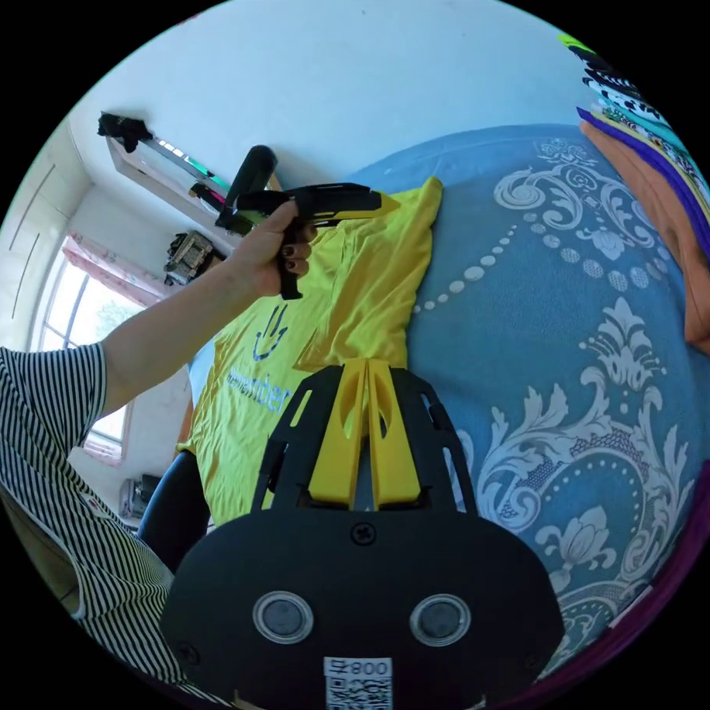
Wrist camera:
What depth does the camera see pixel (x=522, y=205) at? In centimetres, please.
roughly 23.1 cm
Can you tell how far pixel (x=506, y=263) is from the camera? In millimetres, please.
roughly 222 mm
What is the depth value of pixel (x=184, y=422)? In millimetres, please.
roughly 3274 mm
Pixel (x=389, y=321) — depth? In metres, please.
roughly 0.285 m
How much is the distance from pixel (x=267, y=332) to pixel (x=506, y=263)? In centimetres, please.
roughly 56.7 cm
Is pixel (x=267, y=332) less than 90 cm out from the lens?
yes
